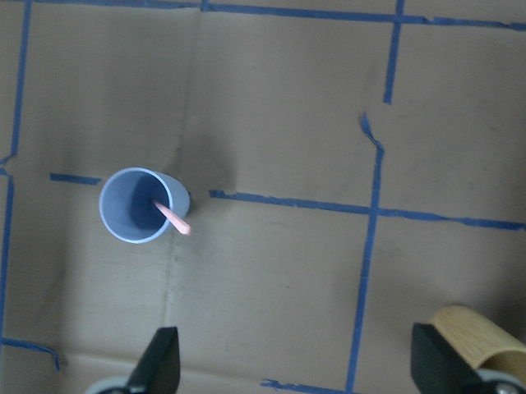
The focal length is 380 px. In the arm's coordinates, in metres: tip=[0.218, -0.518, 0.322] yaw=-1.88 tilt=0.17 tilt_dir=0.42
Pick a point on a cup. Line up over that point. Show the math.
Cup: pixel (136, 205)
Going straight down, the gripper lands at: (304, 250)
Gap right in the picture ≈ -0.201 m
Gap up in the picture ≈ 0.061 m
Picture right, in the arm's axes = (cos(yaw), sin(yaw)) = (cos(-1.88), sin(-1.88)) = (-0.304, -0.953)
Picture up, in the arm's axes = (-sin(yaw), cos(yaw)) = (0.953, -0.304)
Move = gap right × picture right + gap up × picture up = -0.201 × (-0.304, -0.953) + 0.061 × (0.953, -0.304) = (0.119, 0.173) m
Target = tip + move = (0.218, -0.518) + (0.119, 0.173) = (0.337, -0.345) m
Length of the move = √(0.119² + 0.173²) = 0.210 m
Lined up to begin with (within 0.02 m)? 0.210 ≥ 0.02, so no
